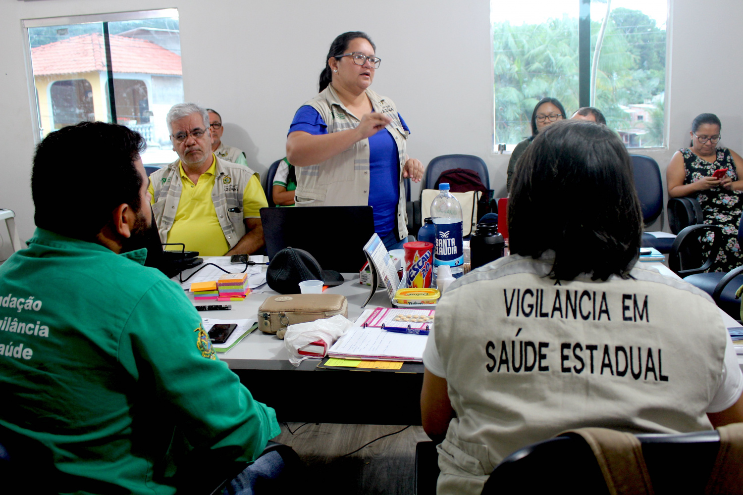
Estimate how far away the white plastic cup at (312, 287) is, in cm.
165.9
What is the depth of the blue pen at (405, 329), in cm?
137.0
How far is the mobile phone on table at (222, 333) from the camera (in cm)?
143.1
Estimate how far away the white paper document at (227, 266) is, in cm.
208.4
